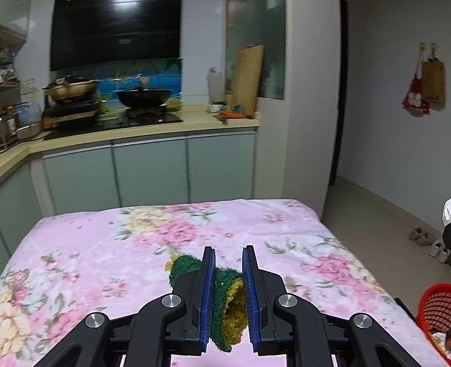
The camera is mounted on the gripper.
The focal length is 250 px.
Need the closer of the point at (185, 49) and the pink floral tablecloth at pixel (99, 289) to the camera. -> the pink floral tablecloth at pixel (99, 289)
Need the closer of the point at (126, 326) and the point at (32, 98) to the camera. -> the point at (126, 326)
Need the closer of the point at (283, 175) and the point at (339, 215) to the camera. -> the point at (283, 175)
